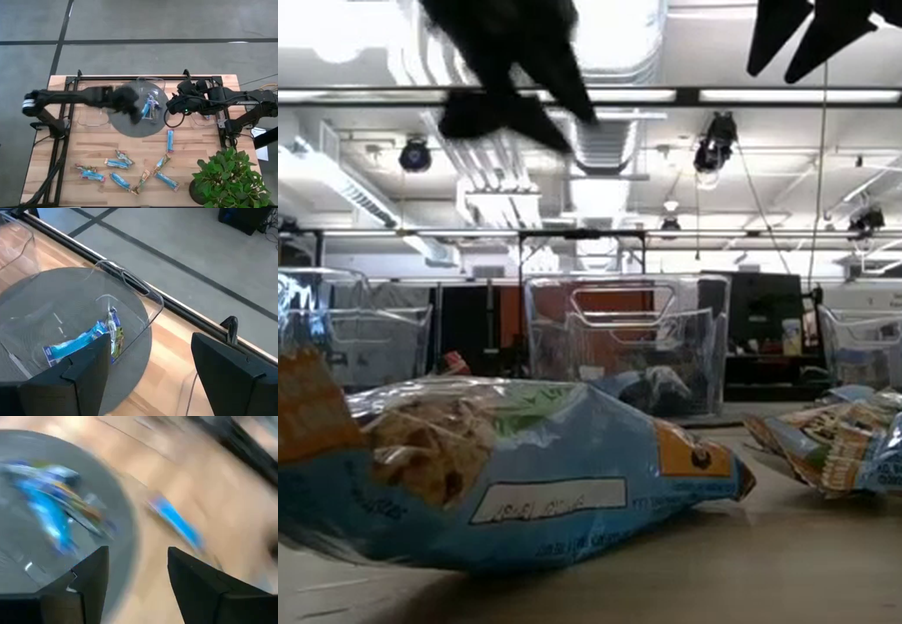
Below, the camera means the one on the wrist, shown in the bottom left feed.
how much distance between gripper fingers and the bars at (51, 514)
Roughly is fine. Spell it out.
two hundred seven millimetres
